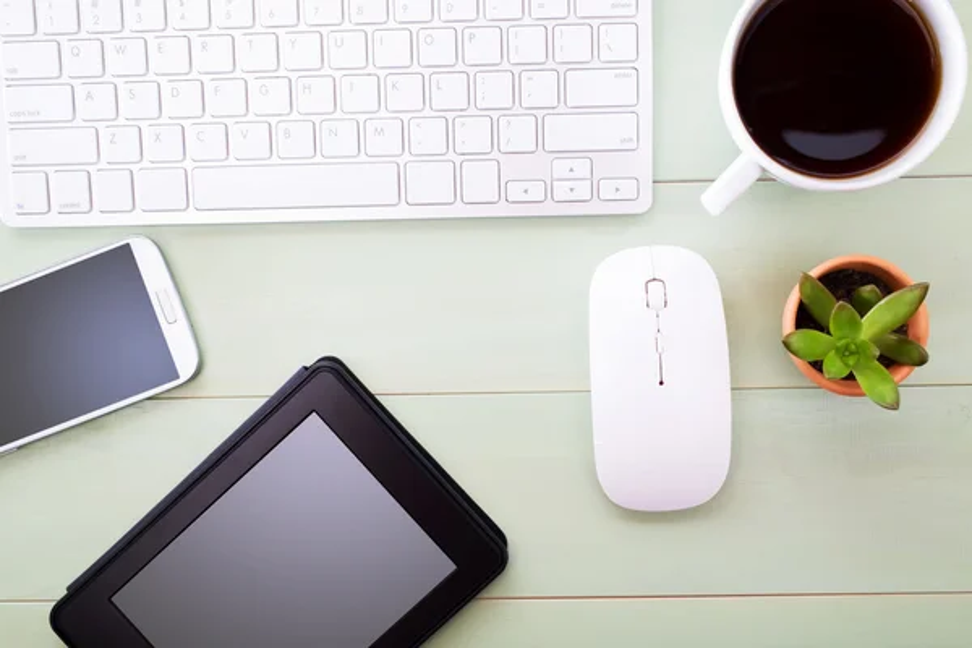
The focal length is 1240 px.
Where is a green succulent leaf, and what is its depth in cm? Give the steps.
Position in the image: (895, 311)
Opposite edges: (862, 336), (927, 285)
Apparent size = sqrt((927 - 862)^2 + (336 - 285)^2) = 83 px
Real size: about 3.2 cm
Depth = focal length * real size / apparent size = 1240 * 3.2 / 83 = 47.8 cm
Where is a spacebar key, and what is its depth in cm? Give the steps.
Position in the image: (297, 187)
Opposite edges: (193, 188), (397, 183)
Apparent size = sqrt((397 - 193)^2 + (188 - 183)^2) = 204 px
Real size: about 9.0 cm
Depth = focal length * real size / apparent size = 1240 * 9.0 / 204 = 54.7 cm
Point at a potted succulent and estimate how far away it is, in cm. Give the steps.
Position in the image: (857, 328)
Opposite edges: (801, 281), (911, 371)
Apparent size = sqrt((911 - 801)^2 + (371 - 281)^2) = 142 px
Real size: about 5.7 cm
Depth = focal length * real size / apparent size = 1240 * 5.7 / 142 = 49.8 cm
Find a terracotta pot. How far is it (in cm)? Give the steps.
Position in the image: (893, 284)
Opposite edges: (814, 381), (893, 264)
Apparent size = sqrt((893 - 814)^2 + (381 - 264)^2) = 141 px
Real size: about 5.9 cm
Depth = focal length * real size / apparent size = 1240 * 5.9 / 141 = 51.9 cm
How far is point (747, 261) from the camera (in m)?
0.55
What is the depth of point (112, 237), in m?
0.56
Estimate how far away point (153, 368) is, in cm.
55.9
